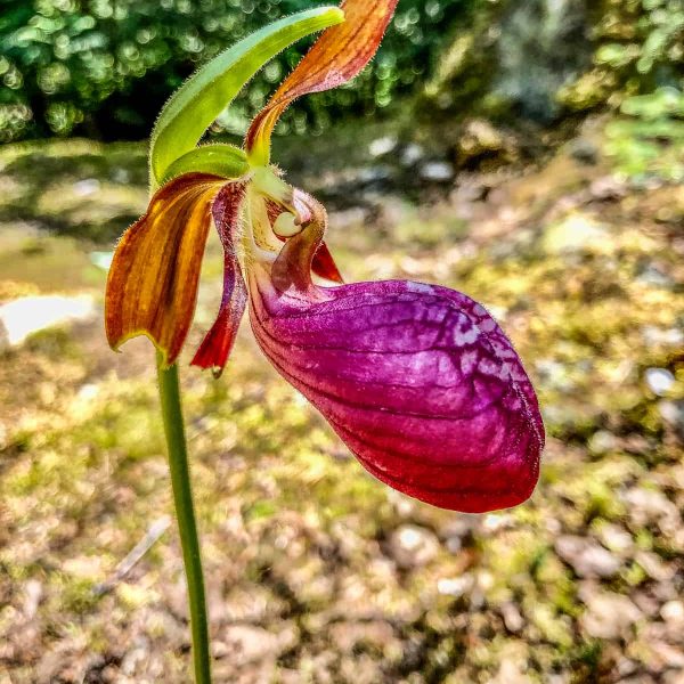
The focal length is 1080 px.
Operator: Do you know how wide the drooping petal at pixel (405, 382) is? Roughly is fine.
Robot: ~3 centimeters
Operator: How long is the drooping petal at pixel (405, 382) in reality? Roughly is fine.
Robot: ~5 centimeters
